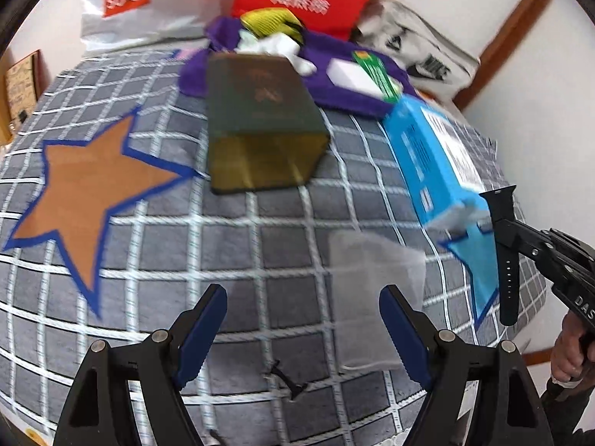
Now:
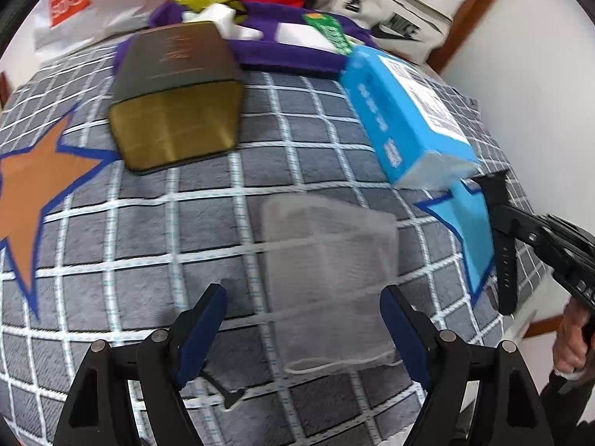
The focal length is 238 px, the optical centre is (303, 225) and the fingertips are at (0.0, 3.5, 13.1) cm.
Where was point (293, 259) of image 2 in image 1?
[351, 281]
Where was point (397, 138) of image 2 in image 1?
[431, 188]
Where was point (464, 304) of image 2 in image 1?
[469, 326]
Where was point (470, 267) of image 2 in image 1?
[477, 296]
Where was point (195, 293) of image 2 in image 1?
[274, 303]
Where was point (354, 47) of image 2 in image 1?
[399, 96]
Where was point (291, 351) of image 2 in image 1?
[345, 353]
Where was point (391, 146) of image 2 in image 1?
[425, 194]
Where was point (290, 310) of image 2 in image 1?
[346, 321]
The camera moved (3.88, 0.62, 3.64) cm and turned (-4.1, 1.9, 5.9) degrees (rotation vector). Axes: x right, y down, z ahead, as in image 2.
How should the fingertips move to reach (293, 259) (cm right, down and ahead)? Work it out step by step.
Match in image 1: (351, 281)
Lens distortion: small
With the camera's turn undone = (351, 281) rotated by (4.1, -1.9, -5.9) degrees = (347, 258)
Shift in x = 347 - 293 = 54 px
Pixels from centre = 347 - 303 = 44 px
Depth = (focal length * move right - pixels from centre * move ahead) / shift = (238 * 3.88 - 44 * 3.64) / 54 = (923.44 - 160.16) / 54 = 763.28 / 54 = 14.1 cm
Right of the camera = (x - centre x) * depth / focal length = (293 - 303) * 14.1 / 238 = -0.6 cm
Down from the camera = (y - centre y) * depth / focal length = (259 - 225) * 14.1 / 238 = 2.0 cm
Offset = (right, down, depth) - fingertips = (-0.6, 2.0, 14.1) - (0.0, 3.5, 13.1) = (-0.6, -1.5, 1.0) cm
Is that point where the fingertips would close? maybe
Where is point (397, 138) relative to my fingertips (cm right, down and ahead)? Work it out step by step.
Match in image 1: (431, 188)
Lens distortion: too large to triangulate
Depth: about 17.0 cm
Right of the camera: about 7.5 cm
Down from the camera: about -7.0 cm
Offset = (right, down, depth) - fingertips = (7.5, -7.0, 17.0) - (0.0, 3.5, 13.1) = (7.5, -10.5, 3.9) cm
Is that point where the fingertips would close? no
